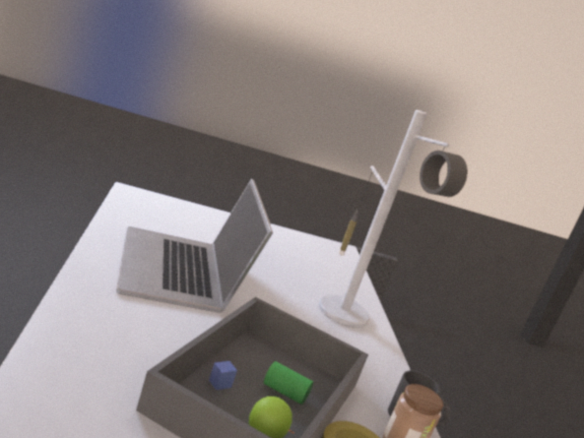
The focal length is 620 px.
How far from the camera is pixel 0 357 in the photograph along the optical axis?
1967 mm

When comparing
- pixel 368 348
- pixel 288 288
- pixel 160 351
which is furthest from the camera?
pixel 288 288

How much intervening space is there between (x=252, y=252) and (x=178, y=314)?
0.200 meters

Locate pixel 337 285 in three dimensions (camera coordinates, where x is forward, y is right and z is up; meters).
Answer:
(1.665, 0.122, -0.180)

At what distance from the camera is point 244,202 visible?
1.537 metres

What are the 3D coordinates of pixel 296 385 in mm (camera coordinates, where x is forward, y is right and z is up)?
(1099, 9, -296)

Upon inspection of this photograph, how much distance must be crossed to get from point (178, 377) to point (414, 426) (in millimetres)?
404

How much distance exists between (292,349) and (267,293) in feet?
0.814

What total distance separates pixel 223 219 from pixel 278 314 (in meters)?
0.654

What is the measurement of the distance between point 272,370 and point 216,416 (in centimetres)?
22.0

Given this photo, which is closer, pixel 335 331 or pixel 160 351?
pixel 160 351

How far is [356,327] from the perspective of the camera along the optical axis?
147.3 centimetres

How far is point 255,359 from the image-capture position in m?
1.202

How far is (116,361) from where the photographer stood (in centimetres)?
106.5

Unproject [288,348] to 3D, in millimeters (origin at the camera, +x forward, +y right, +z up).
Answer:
(1268, -8, -266)

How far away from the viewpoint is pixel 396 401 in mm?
1164

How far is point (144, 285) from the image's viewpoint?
1312 millimetres

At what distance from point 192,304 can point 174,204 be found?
1.963ft

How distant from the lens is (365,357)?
47.11 inches

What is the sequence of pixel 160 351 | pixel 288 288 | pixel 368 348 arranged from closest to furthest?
pixel 160 351 < pixel 368 348 < pixel 288 288

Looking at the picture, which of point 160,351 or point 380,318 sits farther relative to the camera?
point 380,318

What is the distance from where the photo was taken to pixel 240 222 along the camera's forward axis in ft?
4.875
